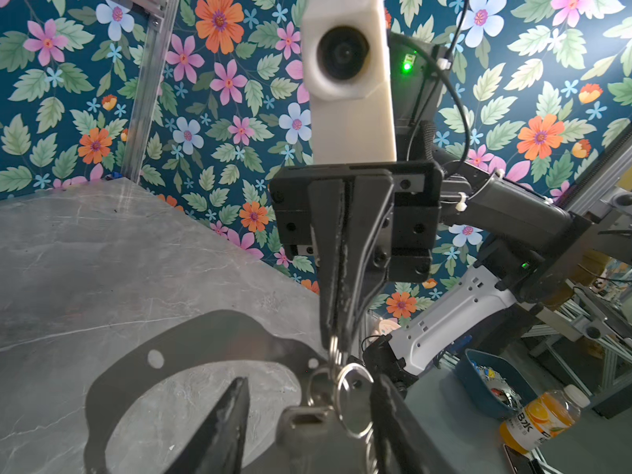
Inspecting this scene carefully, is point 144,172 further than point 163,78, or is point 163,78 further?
point 144,172

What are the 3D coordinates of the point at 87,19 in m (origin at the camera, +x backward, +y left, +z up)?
(-0.487, 0.424, 0.380)

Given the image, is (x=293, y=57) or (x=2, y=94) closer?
(x=2, y=94)

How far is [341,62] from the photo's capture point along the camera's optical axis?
0.391 ft

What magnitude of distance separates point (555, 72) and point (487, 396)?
0.71 metres

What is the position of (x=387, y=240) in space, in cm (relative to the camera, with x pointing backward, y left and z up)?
(-15.2, -4.0, -0.2)

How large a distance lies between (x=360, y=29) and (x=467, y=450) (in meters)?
0.74

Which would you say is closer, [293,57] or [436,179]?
[436,179]

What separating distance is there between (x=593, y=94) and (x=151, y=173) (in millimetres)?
1077

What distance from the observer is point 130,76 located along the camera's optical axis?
0.63m

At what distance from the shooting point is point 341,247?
12.2 centimetres

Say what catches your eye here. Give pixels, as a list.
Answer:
- split ring (352, 406)
- hanging key (305, 423)

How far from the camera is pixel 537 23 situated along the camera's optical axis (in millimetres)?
525

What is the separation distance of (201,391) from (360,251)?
39.9cm

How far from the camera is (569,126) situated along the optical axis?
576mm

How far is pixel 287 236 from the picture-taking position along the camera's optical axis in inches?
7.01

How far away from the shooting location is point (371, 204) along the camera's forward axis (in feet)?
0.43

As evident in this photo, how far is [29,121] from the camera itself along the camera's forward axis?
18.80 inches
